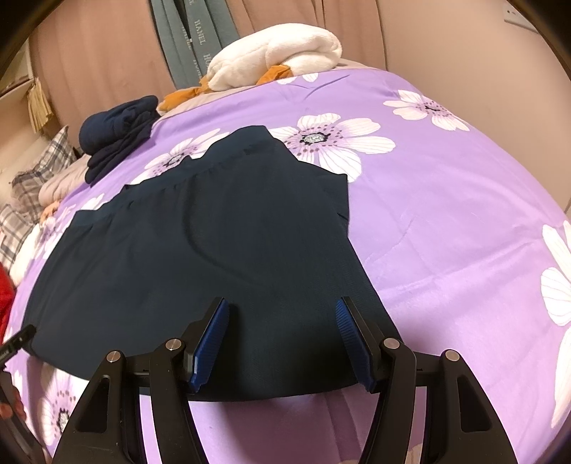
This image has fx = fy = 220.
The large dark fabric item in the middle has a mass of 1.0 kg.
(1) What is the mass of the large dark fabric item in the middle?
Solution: 1.0 kg
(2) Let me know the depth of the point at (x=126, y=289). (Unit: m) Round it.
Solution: 0.14
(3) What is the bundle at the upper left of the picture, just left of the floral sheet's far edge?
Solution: A folded dark navy cloth
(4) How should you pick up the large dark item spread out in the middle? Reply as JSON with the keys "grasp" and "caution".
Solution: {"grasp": "pinch the fabric at an edge or corner", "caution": "avoid catching the sheet underneath"}
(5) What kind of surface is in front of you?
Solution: It is a bed covered with a lavender sheet that has a white flower print.
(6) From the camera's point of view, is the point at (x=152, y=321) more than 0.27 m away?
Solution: No.
